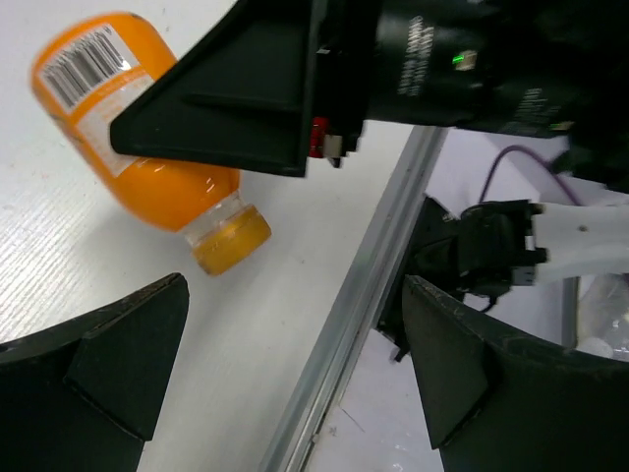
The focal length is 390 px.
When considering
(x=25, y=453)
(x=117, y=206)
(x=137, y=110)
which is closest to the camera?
(x=25, y=453)

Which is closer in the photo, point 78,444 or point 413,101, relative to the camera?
point 78,444

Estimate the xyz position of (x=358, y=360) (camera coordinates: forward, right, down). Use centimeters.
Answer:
(40.1, 5.3, 12.5)

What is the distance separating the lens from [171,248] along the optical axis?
0.339 meters

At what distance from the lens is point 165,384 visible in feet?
0.420

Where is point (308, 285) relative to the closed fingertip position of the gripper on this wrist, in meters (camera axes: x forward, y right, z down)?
(0.249, 0.006, 0.031)

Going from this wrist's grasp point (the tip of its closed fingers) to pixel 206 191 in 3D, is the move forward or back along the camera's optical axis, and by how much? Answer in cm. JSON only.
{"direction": "forward", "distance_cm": 1.9}

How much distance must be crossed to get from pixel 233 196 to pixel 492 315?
44.2 centimetres

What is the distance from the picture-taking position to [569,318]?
0.554m

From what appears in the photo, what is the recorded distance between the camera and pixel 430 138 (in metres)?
0.562

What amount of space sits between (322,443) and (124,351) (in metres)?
0.310

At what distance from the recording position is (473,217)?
379 millimetres

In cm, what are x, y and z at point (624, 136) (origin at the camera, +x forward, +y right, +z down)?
(17.1, 14.3, -4.6)

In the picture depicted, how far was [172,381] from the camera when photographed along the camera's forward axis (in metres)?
0.311

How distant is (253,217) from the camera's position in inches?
7.01

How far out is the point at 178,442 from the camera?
302mm

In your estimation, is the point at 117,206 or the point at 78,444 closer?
the point at 78,444

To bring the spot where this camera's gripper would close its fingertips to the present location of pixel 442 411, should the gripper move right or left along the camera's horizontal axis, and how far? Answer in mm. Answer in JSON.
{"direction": "right", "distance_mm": 42}

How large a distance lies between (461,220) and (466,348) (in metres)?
0.329

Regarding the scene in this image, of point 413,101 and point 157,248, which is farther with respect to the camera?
point 157,248

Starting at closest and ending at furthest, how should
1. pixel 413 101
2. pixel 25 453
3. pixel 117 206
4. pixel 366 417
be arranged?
pixel 25 453, pixel 413 101, pixel 117 206, pixel 366 417

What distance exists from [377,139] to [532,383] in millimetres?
479

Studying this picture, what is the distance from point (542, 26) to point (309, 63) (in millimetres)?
92

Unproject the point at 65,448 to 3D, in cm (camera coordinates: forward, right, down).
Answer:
(7.7, -4.9, 4.2)

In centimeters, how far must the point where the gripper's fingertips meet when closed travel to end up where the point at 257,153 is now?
5.3

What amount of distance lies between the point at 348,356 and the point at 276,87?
311mm

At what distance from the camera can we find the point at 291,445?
0.345m
